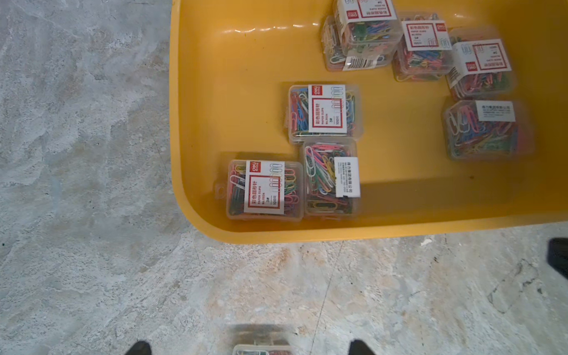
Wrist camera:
(1) How far does pixel (17, 295) sit from pixel (142, 94)?
a) 10.4 cm
b) 21.8 cm
c) 5.0 cm
d) 2.4 cm
Solution: b
(2) What's the distance from my viewpoint to pixel (272, 175)?
a) 12.6 cm
b) 3.0 cm
c) 6.2 cm
d) 25.8 cm
Solution: d
(3) is the camera less than 40 cm away from pixel (17, 295)
a) Yes
b) No
Solution: a
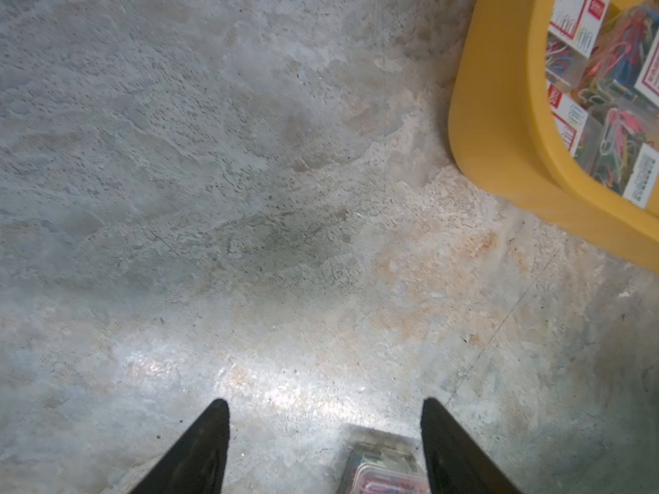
(4) How far does pixel (570, 275) sit from pixel (365, 146)?
a) 12.4 cm
b) 18.0 cm
Solution: b
(5) What's the distance from my viewpoint to pixel (33, 93)?
a) 12.1 cm
b) 5.7 cm
c) 25.8 cm
d) 2.7 cm
Solution: a
(6) is the camera less than 7 cm away from pixel (365, 146)
a) Yes
b) No
Solution: b
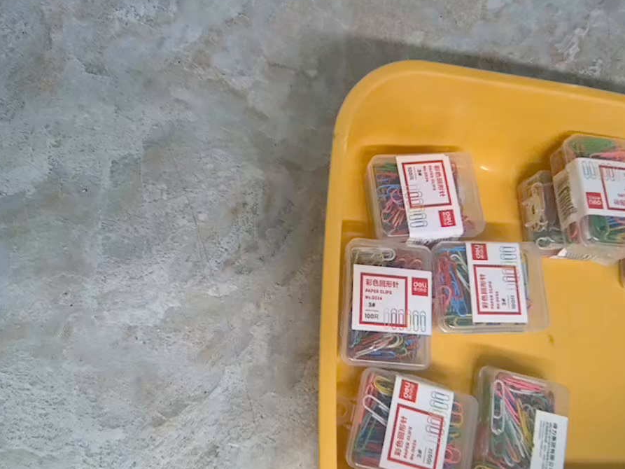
(7) How far does pixel (85, 26) sit from pixel (448, 373)?
a) 30.8 cm
b) 50.1 cm
Solution: a
(8) What's the distance from my viewpoint to pixel (448, 83)?
a) 56.5 cm
b) 117.8 cm
c) 27.1 cm
Solution: c
(9) is the camera less than 10 cm away from pixel (547, 149)
a) Yes
b) No
Solution: b
